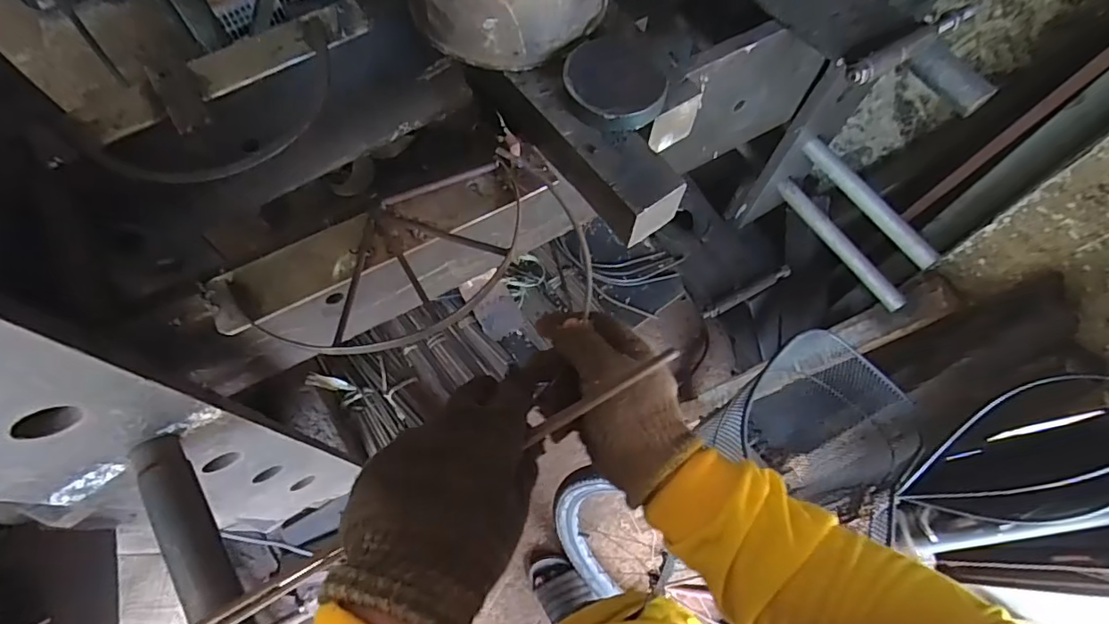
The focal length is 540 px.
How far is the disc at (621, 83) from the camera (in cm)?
42.5
